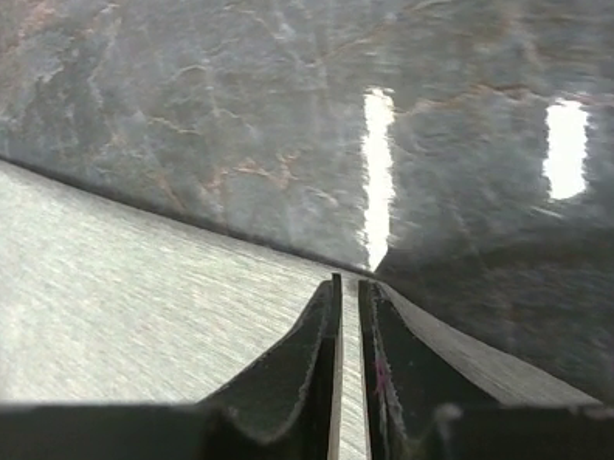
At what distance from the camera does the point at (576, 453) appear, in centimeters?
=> 3.5 centimeters
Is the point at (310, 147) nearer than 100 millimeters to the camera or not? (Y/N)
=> N
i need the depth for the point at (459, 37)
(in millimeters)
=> 118 millimeters
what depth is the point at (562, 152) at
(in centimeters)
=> 10.9 centimeters
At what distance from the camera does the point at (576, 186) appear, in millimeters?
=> 109 millimeters
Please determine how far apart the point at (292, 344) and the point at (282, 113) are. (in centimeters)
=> 7.4 centimeters
